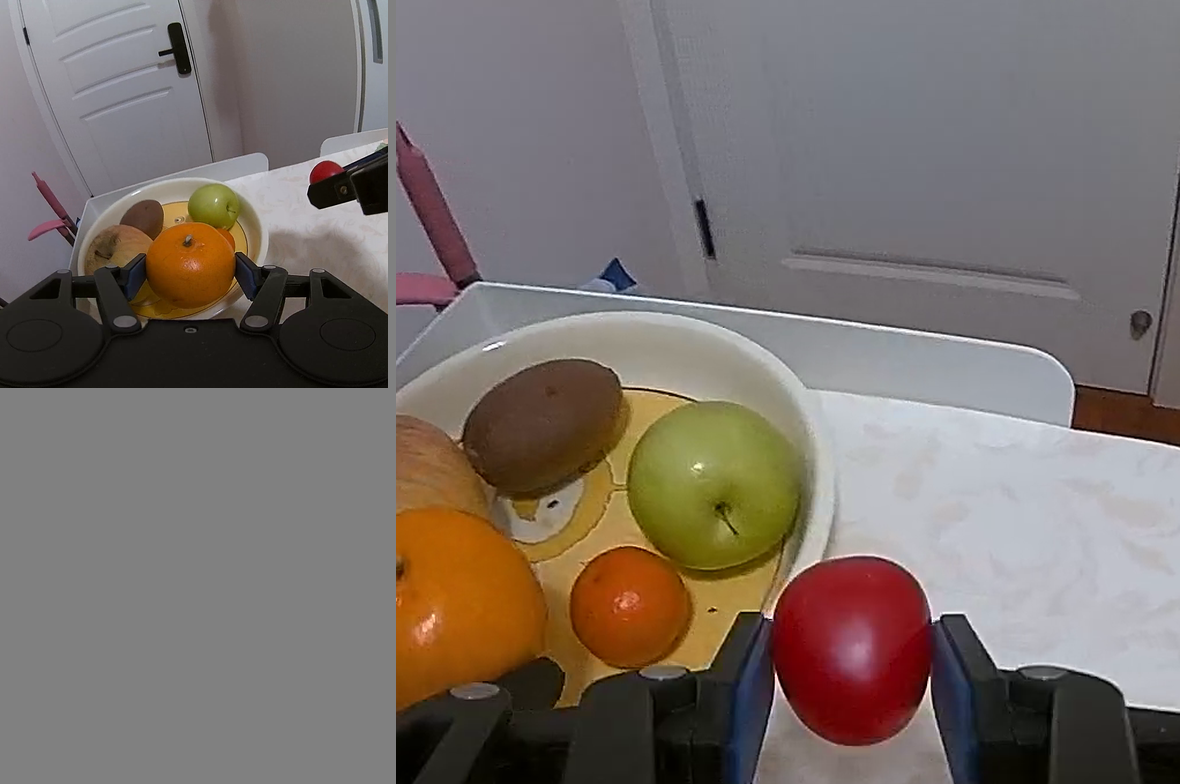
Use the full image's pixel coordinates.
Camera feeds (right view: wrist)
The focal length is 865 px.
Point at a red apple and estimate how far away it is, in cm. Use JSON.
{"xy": [850, 648], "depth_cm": 12.8}
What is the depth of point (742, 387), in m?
0.325
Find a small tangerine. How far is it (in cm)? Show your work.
Position in the image: (630, 602)
Endpoints: (583, 569), (677, 648)
Apparent span = sqrt((677 - 583)**2 + (648 - 569)**2) = 123 px
Actual span ~ 3.7 cm
Depth = focal length * actual span / apparent span = 865 * 3.7 / 123 = 26.0 cm
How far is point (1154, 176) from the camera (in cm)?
111.4
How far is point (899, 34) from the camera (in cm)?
108.8
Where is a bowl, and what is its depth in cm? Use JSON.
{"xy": [809, 461], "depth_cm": 28.5}
